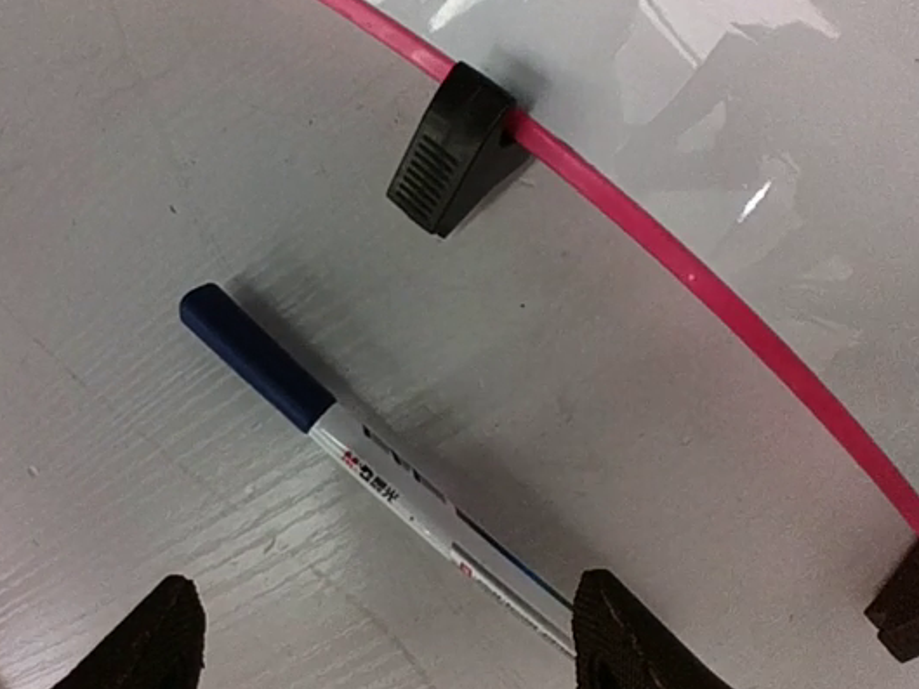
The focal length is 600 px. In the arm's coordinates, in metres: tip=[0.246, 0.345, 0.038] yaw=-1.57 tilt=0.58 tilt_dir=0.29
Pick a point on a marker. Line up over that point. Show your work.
Marker: pixel (367, 467)
Going straight down, the gripper lands at: (427, 541)
Error right in the image ≈ -0.013 m
Error up in the image ≈ 0.018 m
Image right, in the arm's axes = (cos(yaw), sin(yaw)) = (cos(-1.57), sin(-1.57)) = (0.001, -1.000)
Image up, in the arm's axes = (-sin(yaw), cos(yaw)) = (1.000, 0.001)
Move = error right · image right + error up · image up = -0.013 · (0.001, -1.000) + 0.018 · (1.000, 0.001) = (0.018, 0.013) m
New position = tip + move = (0.246, 0.345) + (0.018, 0.013) = (0.264, 0.358) m
Distance to move = √(0.018² + 0.013²) = 0.022 m
Already lined up (within 0.02 m)? 0.022 ≥ 0.02, so no
